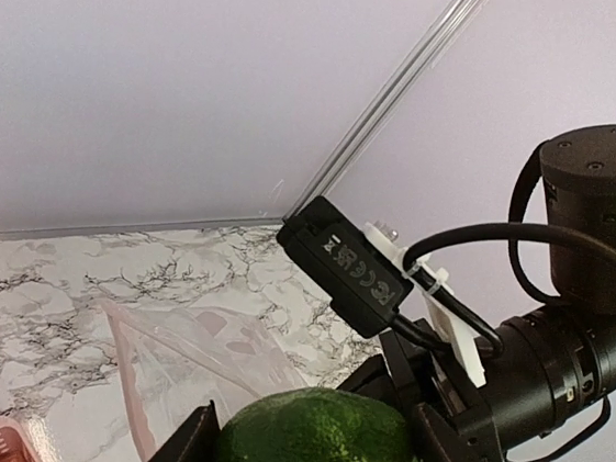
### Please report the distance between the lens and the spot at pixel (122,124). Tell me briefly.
Estimated at 41.8 centimeters.

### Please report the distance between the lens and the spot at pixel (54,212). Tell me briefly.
Estimated at 43.8 centimeters.

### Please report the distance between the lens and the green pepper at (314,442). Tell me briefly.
Estimated at 6.8 centimeters.

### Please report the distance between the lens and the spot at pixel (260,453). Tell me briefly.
Estimated at 6.9 centimeters.

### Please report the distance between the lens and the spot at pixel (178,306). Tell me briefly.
Estimated at 48.9 centimeters.

